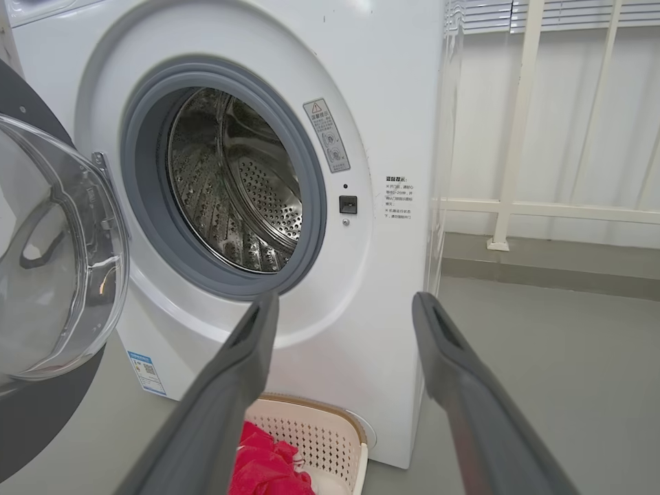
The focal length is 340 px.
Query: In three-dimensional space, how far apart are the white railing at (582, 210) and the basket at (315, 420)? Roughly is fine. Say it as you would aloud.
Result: nine hundred forty-two millimetres
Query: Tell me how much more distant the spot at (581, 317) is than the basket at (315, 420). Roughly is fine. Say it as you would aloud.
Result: three hundred sixty-two millimetres
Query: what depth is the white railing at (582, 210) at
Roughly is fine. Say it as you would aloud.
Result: nine hundred fifty millimetres
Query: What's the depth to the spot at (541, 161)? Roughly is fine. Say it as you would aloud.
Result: one thousand six millimetres
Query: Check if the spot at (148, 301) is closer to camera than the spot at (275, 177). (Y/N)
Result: Y
